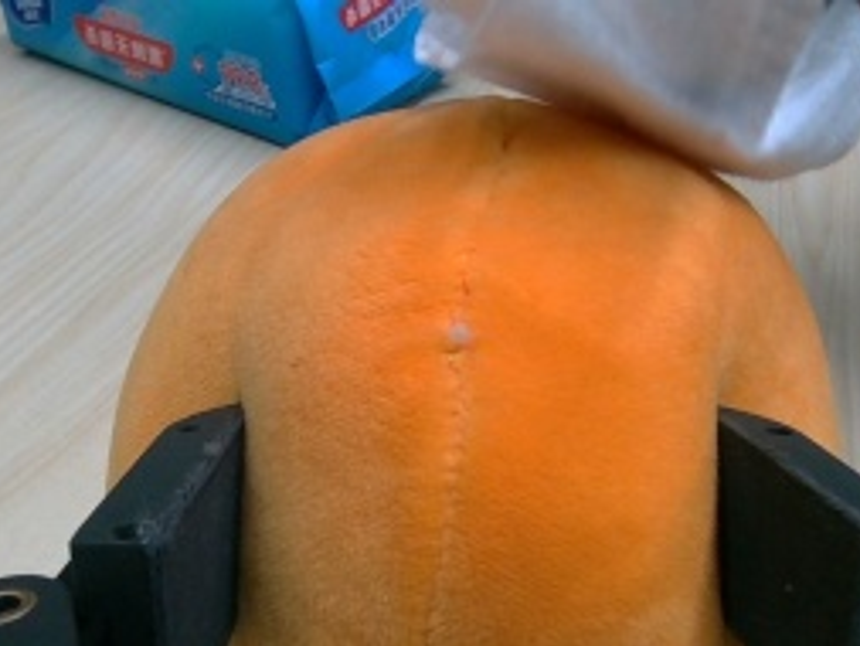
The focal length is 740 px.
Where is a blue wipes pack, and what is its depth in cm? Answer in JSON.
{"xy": [280, 66], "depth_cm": 27.8}
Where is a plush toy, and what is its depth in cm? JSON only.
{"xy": [480, 297], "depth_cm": 7.8}
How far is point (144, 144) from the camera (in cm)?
30.4
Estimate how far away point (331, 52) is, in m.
0.277
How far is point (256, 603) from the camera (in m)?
0.082
